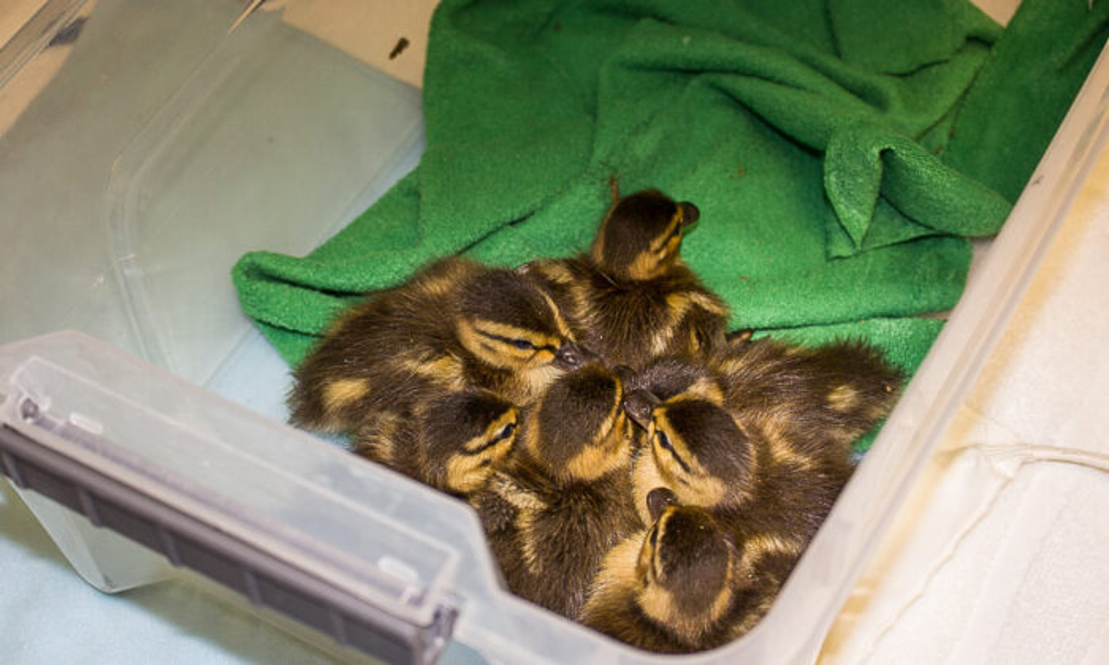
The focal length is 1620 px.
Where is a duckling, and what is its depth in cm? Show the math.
Location: (434, 345)
Opposite edges: (295, 383), (558, 314)
Size in the image = sqrt((558 - 295)^2 + (383 - 314)^2) = 272 px
Real size ≈ 11.5 cm
Distance = focal length * real size / size in the image = 1620 * 11.5 / 272 = 68.5 cm
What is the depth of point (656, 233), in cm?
70.1
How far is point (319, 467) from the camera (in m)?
0.532
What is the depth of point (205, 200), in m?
0.771
